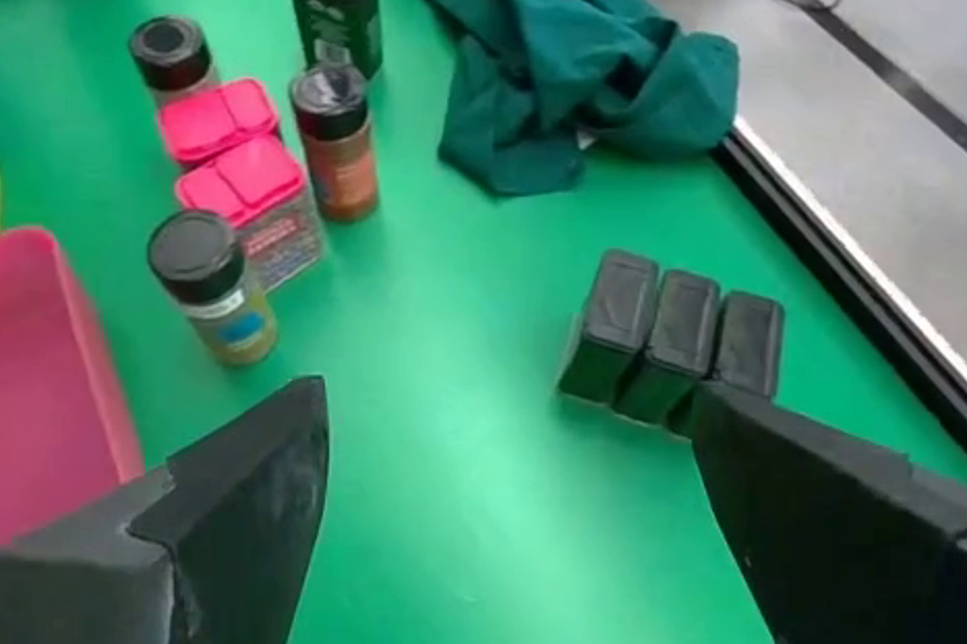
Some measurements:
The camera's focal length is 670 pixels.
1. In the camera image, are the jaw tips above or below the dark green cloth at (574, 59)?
below
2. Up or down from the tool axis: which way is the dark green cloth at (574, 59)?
up
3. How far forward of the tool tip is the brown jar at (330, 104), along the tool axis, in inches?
approximately 11.5 in
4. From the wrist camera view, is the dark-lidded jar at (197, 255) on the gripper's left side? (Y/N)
Y
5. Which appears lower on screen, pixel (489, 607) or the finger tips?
pixel (489, 607)
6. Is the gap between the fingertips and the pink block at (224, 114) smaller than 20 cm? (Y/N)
N
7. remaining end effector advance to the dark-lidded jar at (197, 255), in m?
approximately 0.216 m
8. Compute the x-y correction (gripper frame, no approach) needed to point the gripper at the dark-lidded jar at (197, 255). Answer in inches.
left by 5.3 in, down by 1.7 in
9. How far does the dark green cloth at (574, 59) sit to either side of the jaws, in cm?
right by 7.3 cm
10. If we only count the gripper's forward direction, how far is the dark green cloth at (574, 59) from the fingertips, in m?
approximately 0.390 m
